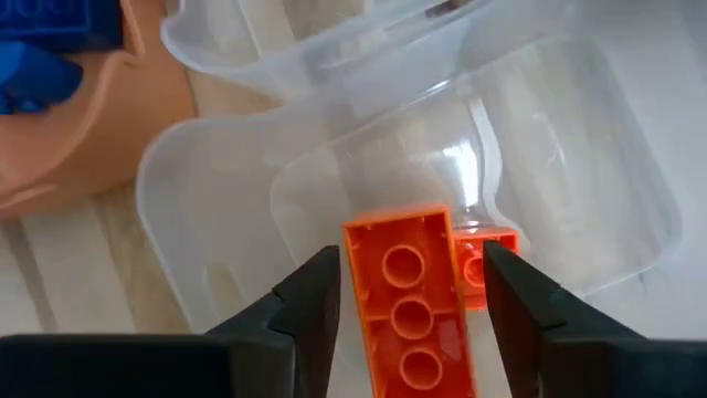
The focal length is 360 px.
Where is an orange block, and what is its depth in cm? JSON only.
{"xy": [399, 243], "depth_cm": 11.9}
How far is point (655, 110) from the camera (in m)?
0.163
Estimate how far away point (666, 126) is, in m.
0.162
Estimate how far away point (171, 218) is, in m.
0.189
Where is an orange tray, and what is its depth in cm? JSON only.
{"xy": [72, 147], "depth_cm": 10.9}
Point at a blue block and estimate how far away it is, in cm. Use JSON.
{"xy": [40, 77], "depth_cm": 16.9}
